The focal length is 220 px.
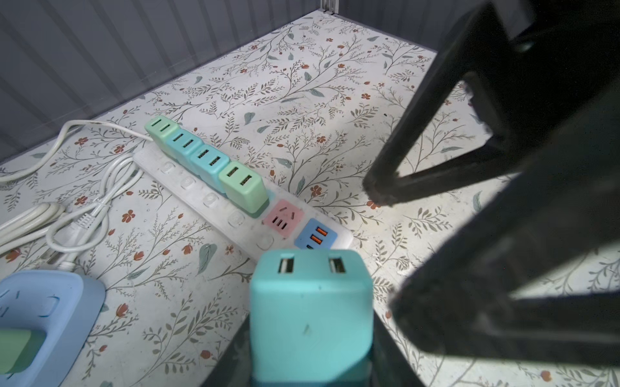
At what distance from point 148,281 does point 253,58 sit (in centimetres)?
44.1

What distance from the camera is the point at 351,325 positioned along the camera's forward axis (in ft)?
0.22

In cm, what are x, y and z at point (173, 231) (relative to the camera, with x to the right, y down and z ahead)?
(-16.9, 4.4, 26.9)

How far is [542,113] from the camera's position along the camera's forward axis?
87 mm

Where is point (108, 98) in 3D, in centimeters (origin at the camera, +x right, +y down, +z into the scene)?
(-39.3, -17.3, 42.3)

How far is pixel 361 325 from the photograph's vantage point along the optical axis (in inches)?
2.67

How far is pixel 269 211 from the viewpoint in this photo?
244 mm

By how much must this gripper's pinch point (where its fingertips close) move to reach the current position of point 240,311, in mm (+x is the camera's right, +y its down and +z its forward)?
(-69, 60, 124)

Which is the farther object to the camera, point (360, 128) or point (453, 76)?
point (360, 128)

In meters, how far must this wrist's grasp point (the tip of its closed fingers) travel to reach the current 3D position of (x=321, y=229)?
0.14

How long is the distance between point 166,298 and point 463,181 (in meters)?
0.28

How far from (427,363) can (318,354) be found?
182 mm

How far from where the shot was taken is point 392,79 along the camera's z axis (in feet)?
1.35

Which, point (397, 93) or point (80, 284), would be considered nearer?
point (80, 284)

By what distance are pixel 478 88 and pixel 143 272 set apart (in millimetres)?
322

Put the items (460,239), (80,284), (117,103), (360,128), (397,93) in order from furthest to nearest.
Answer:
(117,103)
(397,93)
(360,128)
(80,284)
(460,239)

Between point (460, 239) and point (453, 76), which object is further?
point (453, 76)

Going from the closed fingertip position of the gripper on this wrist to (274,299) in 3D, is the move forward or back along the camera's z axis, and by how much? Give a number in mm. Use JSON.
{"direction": "back", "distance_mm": 27}

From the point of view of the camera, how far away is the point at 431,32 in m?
0.52

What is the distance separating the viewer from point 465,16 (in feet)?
0.27

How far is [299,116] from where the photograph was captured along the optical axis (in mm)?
369

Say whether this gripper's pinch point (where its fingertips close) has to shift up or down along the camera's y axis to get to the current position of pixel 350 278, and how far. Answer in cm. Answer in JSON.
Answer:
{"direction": "up", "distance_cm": 2.5}

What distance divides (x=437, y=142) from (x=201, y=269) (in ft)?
1.16

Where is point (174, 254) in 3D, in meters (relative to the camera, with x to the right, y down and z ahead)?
(-0.158, 0.067, 0.253)

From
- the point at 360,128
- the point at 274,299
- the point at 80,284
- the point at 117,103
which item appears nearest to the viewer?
the point at 274,299

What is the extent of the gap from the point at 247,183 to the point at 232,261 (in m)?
0.09

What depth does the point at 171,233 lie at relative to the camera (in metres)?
0.27
